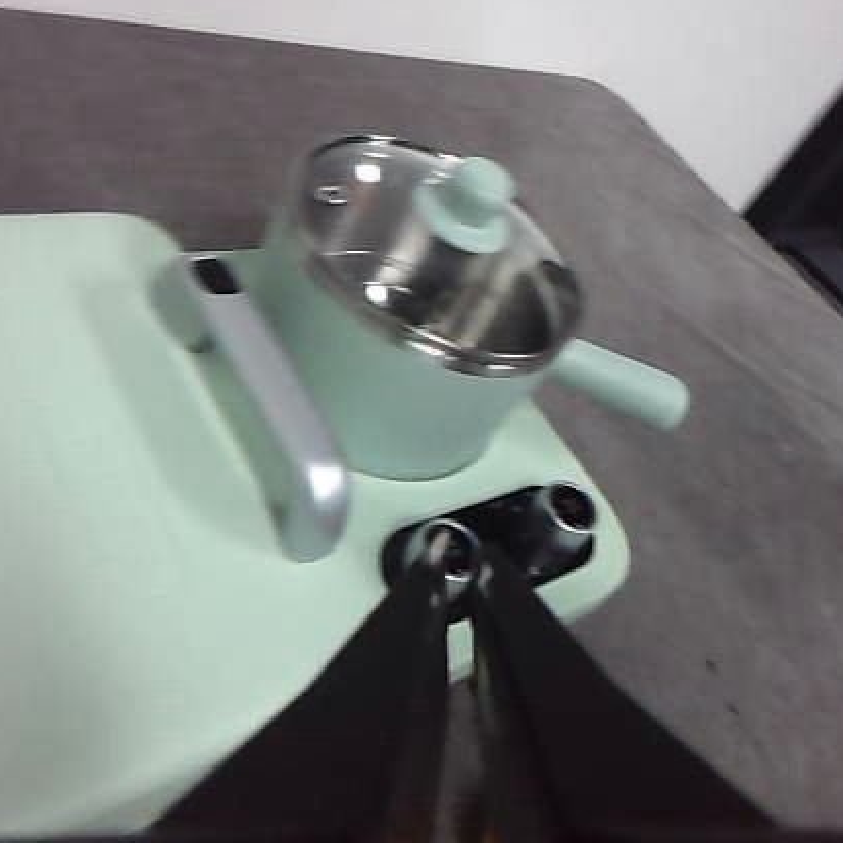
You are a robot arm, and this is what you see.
Longest side of the lid at [415, 231] — how long?
14.7 centimeters
ok so the chrome handle at [266, 403] and the lid at [415, 231], which one is further away from the camera in this shot
the lid
